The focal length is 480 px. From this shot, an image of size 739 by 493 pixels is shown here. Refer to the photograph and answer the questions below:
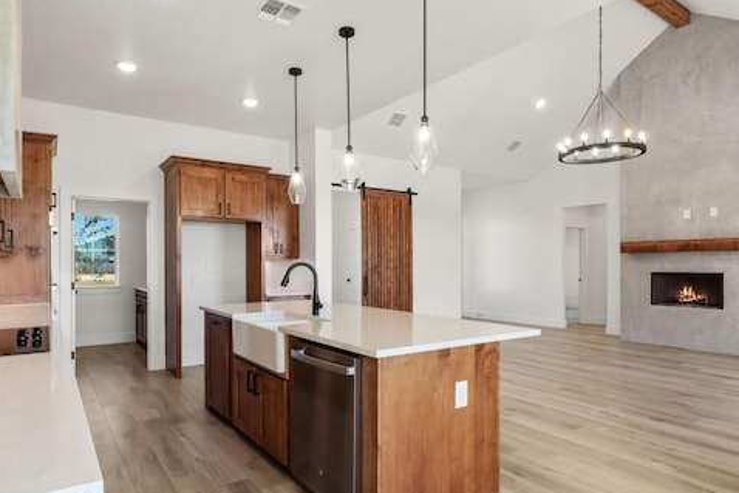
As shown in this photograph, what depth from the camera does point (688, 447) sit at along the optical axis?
3.29 m

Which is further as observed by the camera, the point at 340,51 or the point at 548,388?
the point at 548,388

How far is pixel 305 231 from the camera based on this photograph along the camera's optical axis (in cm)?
590

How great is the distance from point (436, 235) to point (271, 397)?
600 centimetres

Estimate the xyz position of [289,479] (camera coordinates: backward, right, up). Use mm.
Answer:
(-2706, -468, -1363)

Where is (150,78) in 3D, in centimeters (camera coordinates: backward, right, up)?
(-427, -199, 152)

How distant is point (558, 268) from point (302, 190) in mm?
6706

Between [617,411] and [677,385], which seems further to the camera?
[677,385]

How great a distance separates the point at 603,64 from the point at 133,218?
24.4ft

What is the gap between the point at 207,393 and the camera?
3950 mm

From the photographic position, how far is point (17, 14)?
205 centimetres

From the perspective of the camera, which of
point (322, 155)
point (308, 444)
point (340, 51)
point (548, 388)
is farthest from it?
point (322, 155)

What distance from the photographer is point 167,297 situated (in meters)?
5.42

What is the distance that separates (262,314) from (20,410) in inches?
90.4

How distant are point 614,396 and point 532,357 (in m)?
1.72

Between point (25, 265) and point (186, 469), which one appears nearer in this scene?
point (186, 469)

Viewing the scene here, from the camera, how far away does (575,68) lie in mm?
7176

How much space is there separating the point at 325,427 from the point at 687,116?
6.98m

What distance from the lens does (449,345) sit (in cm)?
216

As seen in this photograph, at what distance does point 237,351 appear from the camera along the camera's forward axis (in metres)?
3.30

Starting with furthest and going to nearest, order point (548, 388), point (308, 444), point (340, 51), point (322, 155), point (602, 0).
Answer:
point (322, 155) → point (548, 388) → point (340, 51) → point (602, 0) → point (308, 444)

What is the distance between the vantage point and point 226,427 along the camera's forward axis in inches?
140

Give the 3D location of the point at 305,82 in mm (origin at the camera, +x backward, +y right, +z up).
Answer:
(-4427, -601, 1501)
